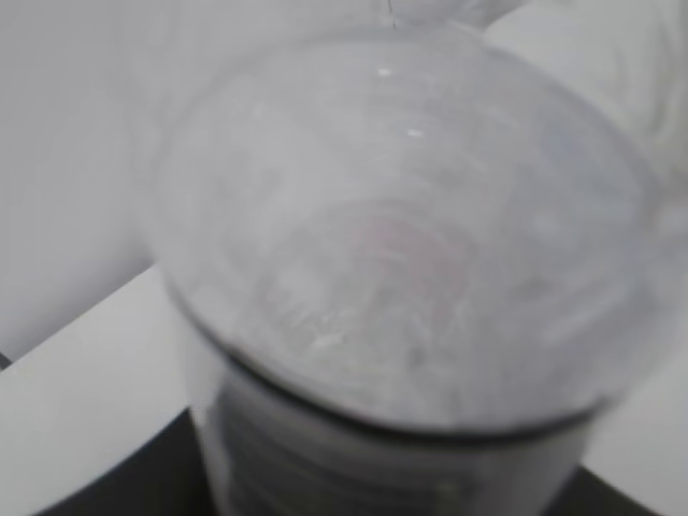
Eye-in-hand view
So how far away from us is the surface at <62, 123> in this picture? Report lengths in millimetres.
That's 297 millimetres.

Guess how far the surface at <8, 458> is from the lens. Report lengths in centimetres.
Depth: 25.5 centimetres.

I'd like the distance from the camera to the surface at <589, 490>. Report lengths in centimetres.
Estimated at 7.1 centimetres.

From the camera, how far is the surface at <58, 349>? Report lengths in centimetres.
30.1 centimetres from the camera.

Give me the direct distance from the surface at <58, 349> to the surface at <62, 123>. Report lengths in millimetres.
Approximately 127 millimetres.

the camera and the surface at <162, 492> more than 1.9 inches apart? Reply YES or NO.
YES

